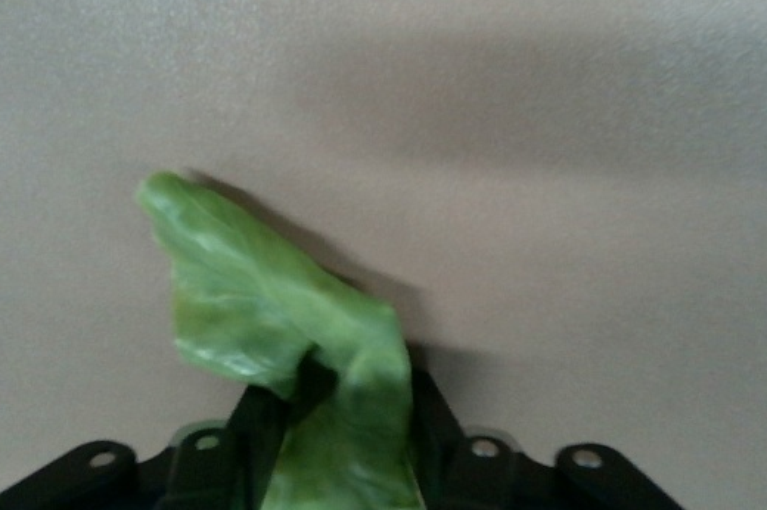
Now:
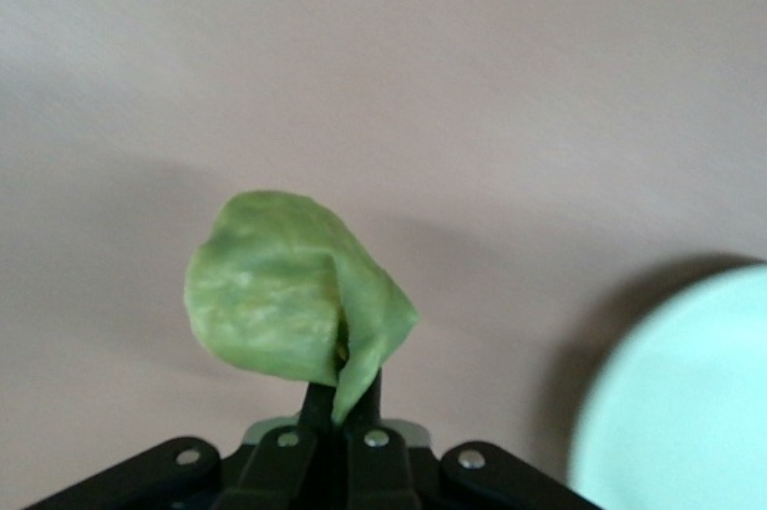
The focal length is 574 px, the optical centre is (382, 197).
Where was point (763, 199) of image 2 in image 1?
out of view
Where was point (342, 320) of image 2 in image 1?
moved
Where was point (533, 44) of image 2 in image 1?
out of view
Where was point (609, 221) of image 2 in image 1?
out of view
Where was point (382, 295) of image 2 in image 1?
moved
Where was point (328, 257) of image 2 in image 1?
moved
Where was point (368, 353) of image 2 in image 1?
moved
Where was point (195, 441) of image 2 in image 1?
on the gripper
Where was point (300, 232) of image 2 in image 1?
moved
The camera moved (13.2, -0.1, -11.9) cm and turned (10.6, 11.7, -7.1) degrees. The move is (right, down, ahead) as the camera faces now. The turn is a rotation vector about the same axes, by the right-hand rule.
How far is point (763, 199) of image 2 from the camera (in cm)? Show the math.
In image 1: out of view, so can't triangulate
Estimated depth ≈ 27.9 cm
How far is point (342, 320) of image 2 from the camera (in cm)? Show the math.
In image 1: it moved, so can't triangulate
Estimated depth ≈ 12.8 cm
